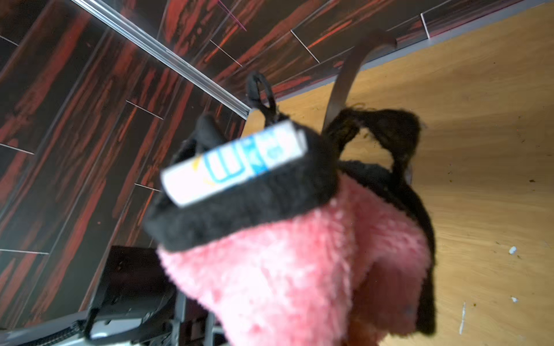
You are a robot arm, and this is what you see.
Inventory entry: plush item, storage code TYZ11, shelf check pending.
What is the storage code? The storage code is TYZ11.
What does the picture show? A blurry pink and black fuzzy item with a white, blue-marked piece on it is seen close up above a wooden surface and a dark, red-streaked floor.
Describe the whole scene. A pink and black fuzzy item fills the middle of the view, with a white piece bearing blue markings on its black part. To the right is a light wooden surface with a few pale specks, and to the left are dark planks or tiles streaked with red. Some black equipment is partly visible at the lower left.
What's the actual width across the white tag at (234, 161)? ~0.010 meters.
